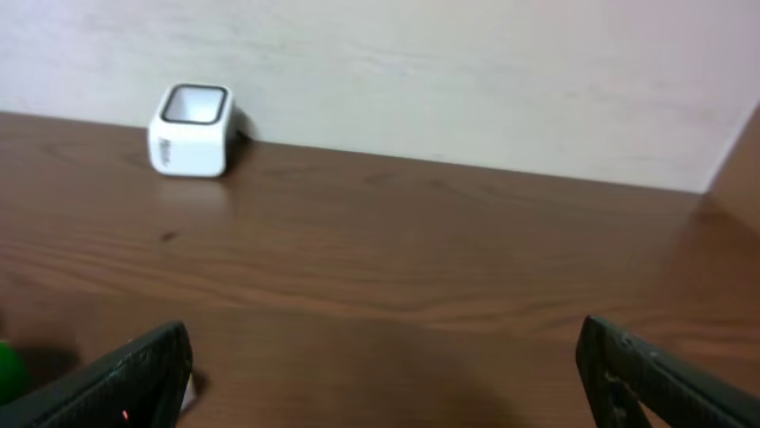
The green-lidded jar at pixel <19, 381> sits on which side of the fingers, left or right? left
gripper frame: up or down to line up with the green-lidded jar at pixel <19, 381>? down
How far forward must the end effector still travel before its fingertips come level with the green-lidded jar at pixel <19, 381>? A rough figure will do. about 3 inches
